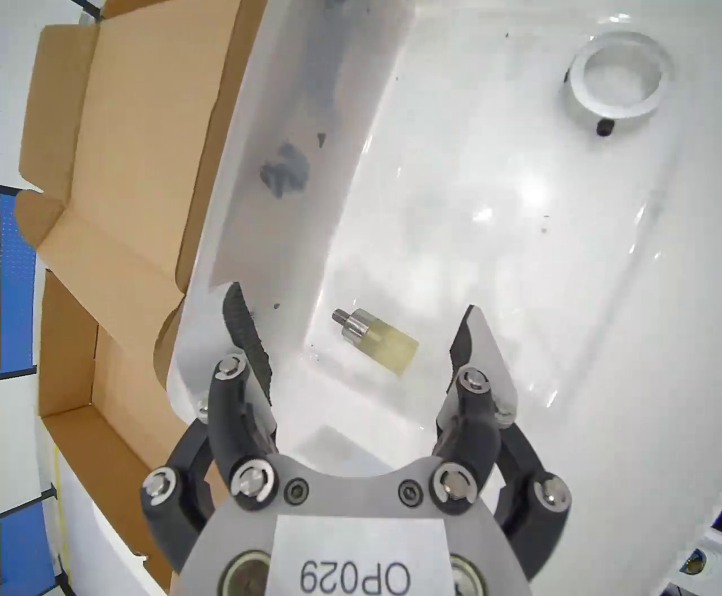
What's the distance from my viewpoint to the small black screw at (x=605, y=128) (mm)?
approximately 131 mm
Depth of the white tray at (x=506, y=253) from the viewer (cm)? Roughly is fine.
approximately 16 cm
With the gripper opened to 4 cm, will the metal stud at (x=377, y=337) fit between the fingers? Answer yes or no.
yes
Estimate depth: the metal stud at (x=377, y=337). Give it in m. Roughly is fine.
approximately 0.18 m
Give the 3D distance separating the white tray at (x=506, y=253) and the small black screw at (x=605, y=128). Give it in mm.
approximately 80 mm
